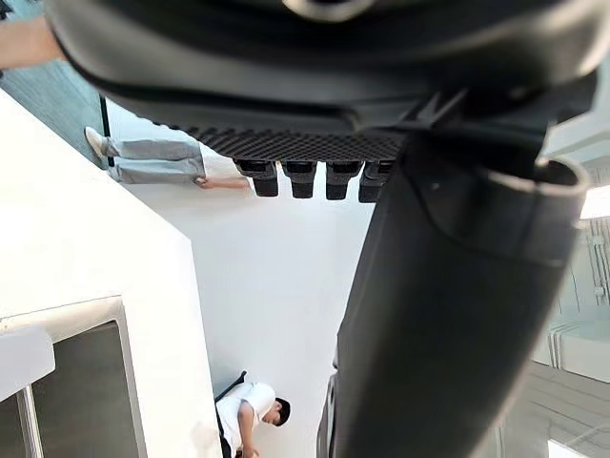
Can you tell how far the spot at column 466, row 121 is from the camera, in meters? The depth is 0.047 meters.
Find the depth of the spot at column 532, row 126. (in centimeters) Close to 4.5 centimeters.
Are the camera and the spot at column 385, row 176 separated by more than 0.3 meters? No.
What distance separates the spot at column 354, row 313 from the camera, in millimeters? Maybe 66 millimeters.
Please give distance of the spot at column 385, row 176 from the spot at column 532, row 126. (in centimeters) About 7.9 centimeters.
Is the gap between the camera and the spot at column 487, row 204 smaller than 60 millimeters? Yes.
